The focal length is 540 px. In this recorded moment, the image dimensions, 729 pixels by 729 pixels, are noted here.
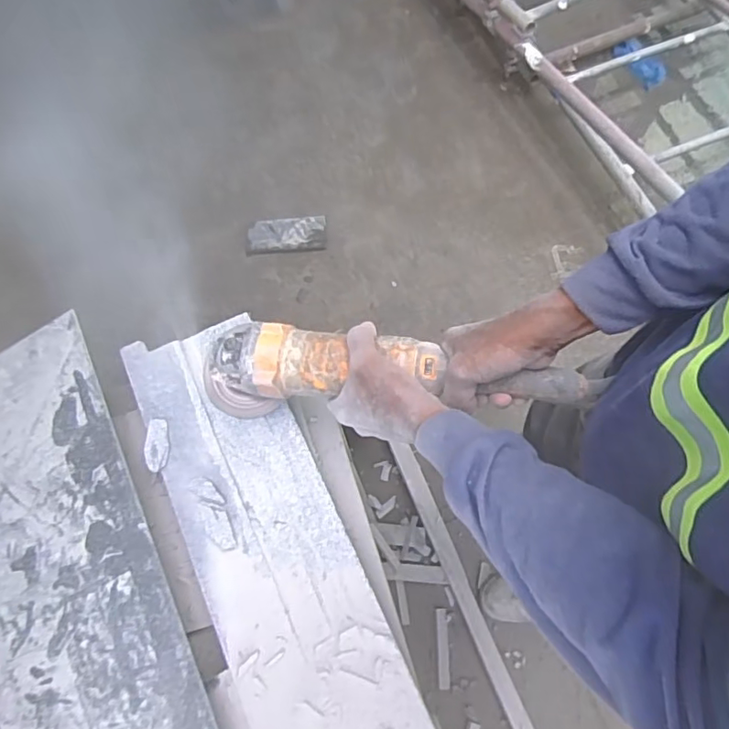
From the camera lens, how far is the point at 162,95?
1794mm

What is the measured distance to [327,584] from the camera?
540 mm

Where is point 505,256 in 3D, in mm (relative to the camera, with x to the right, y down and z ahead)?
(401, -305, 1540)

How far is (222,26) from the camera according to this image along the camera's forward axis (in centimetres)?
188.5

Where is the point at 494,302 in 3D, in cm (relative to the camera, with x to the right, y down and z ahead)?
(36.2, -17.3, 151.8)

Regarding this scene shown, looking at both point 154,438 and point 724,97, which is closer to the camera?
point 154,438

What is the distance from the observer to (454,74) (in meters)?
1.778

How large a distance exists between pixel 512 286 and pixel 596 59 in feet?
2.813

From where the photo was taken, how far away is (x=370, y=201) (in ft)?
5.315

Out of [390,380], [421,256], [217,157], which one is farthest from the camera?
[217,157]

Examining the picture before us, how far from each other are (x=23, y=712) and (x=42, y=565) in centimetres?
13.2

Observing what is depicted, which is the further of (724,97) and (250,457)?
(724,97)

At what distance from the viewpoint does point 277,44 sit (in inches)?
75.99

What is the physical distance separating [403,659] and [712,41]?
87.10 inches

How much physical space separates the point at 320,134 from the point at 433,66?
1.471ft

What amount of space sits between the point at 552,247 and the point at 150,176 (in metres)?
1.233

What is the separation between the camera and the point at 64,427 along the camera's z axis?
0.585 meters

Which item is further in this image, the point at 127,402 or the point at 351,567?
the point at 127,402

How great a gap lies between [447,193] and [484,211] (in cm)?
12.2

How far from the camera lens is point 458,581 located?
4.065 feet

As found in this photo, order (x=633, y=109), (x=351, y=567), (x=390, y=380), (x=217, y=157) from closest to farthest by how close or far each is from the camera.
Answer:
(x=390, y=380) < (x=351, y=567) < (x=217, y=157) < (x=633, y=109)

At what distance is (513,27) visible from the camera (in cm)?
155.5

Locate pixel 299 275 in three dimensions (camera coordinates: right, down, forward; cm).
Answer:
(-18.5, -25.5, 155.2)
